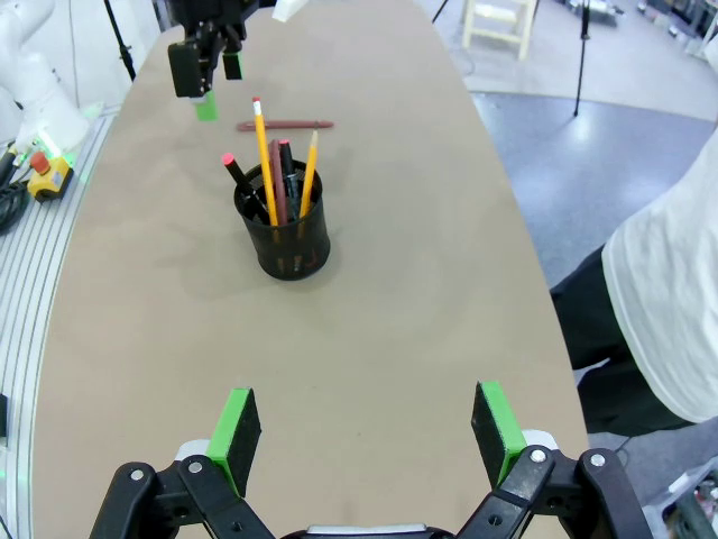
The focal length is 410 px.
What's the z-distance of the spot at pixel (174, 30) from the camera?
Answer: 74.5 centimeters
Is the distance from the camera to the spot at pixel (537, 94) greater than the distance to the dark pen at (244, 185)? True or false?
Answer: True
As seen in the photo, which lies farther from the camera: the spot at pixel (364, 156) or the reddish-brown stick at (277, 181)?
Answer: The spot at pixel (364, 156)
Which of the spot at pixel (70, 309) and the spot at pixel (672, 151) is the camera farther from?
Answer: The spot at pixel (672, 151)
